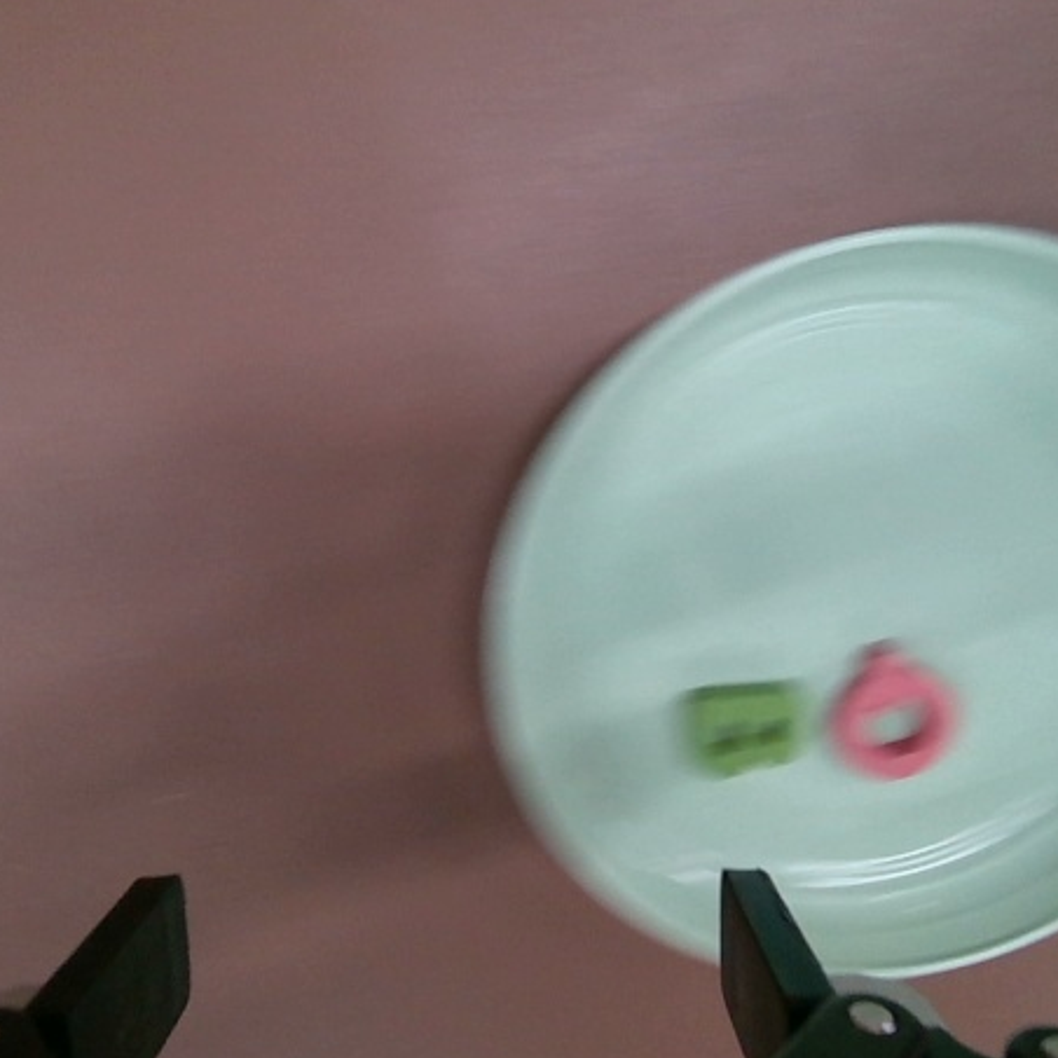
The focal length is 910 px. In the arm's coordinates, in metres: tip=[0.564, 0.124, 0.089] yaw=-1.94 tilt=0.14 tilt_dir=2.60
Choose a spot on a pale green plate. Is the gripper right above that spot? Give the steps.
Pale green plate: at (963, 443)
Where the gripper would land: (478, 689)
Error right in the picture: about 0.126 m
Error up in the picture: about 0.068 m
Picture right, in the arm's axes = (cos(yaw), sin(yaw)) = (cos(-1.94), sin(-1.94)) = (-0.361, -0.933)
Picture up, in the arm's axes = (-sin(yaw), cos(yaw)) = (0.933, -0.361)
Move = error right * picture right + error up * picture up = 0.126 * (-0.361, -0.933) + 0.068 * (0.933, -0.361) = (0.018, -0.142) m
Target = tip + move = (0.564, 0.124) + (0.018, -0.142) = (0.582, -0.018) m
Length of the move = sqrt(0.018^2 + (-0.142)^2) = 0.143 m
Lined up (within 0.02 m)? 0.143 >= 0.02, so no
